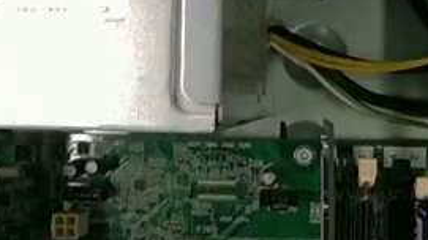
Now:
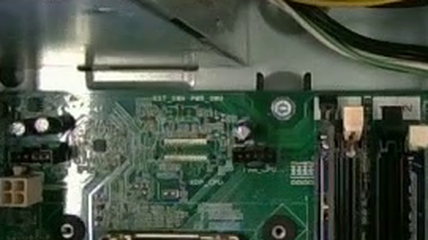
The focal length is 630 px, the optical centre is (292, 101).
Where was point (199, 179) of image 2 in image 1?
[229, 216]
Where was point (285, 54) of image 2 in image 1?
[304, 102]
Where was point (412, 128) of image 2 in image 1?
[419, 179]
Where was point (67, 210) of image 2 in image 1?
out of view
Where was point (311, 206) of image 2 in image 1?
out of view
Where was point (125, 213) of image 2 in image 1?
out of view
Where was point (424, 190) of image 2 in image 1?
out of view
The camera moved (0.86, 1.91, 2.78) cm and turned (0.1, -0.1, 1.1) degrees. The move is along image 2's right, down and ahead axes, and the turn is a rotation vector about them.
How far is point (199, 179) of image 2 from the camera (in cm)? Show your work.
Match in image 1: (229, 216)
Lens distortion: small
With the camera's turn undone = (229, 216) rotated by (-0.1, 0.1, -1.1) degrees = (232, 218)
Parallax in y = 218 - 179 = 39 px
Pixels from centre = 218 - 101 = 117 px
Depth = (focal length · move down - pixels from centre · move ahead) / parallax = (630 · 1.91 - 117 · 2.78) / 39 = (1203.3 - 325.26) / 39 = 878.04 / 39 = 22.5 cm
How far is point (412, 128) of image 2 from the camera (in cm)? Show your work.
Match in image 1: (419, 179)
Lens distortion: small
With the camera's turn undone = (419, 179) rotated by (-0.1, 0.1, -1.1) degrees = (422, 178)
Parallax in y = 178 - 128 = 50 px
Pixels from centre = 178 - 101 = 77 px
Depth = (focal length · move down - pixels from centre · move ahead) / parallax = (630 · 1.91 - 77 · 2.78) / 50 = (1203.3 - 214.06) / 50 = 989.24 / 50 = 19.8 cm
